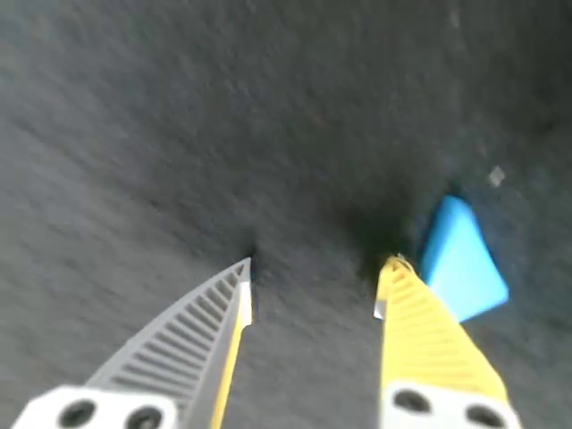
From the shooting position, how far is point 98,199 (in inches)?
4.39

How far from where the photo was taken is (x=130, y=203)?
11.1 centimetres

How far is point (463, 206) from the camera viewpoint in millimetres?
106

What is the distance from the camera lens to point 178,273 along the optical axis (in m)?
0.120

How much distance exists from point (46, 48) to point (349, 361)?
0.399ft

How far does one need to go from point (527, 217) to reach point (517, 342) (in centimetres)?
4.3

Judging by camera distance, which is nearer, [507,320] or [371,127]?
[371,127]

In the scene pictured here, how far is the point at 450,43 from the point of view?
0.297 feet

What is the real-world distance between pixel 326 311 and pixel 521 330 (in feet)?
0.192

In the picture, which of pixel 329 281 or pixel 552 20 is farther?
pixel 329 281

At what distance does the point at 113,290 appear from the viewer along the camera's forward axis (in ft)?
0.405

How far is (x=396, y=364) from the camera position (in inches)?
3.34

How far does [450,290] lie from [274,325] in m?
0.053

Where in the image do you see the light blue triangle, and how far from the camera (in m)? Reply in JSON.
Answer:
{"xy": [460, 260], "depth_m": 0.113}

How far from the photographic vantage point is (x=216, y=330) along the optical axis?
9.6cm

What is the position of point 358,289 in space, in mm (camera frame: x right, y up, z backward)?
(24, -23, -119)

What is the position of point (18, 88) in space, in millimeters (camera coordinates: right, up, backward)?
(-64, 30, -101)
